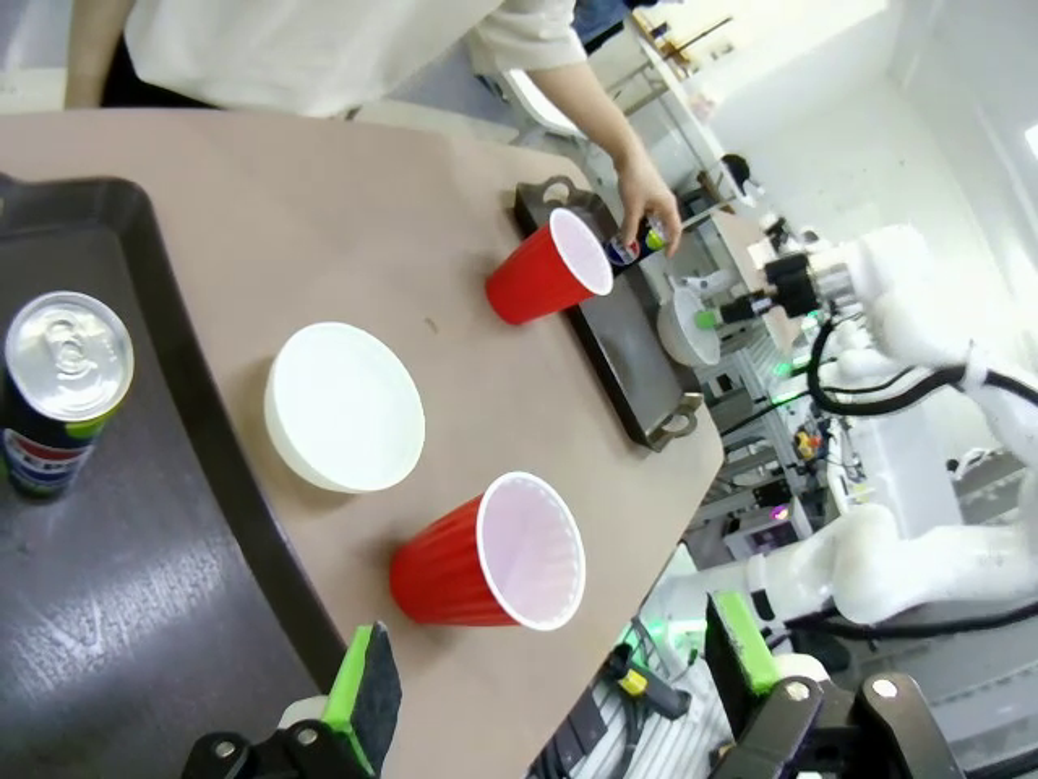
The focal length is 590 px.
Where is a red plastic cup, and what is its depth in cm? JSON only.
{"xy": [474, 576], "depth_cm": 32.2}
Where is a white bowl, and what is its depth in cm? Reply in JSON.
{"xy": [344, 413], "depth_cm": 34.8}
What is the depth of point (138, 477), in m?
0.272
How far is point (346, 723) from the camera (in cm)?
8.9
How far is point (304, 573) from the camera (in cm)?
30.4
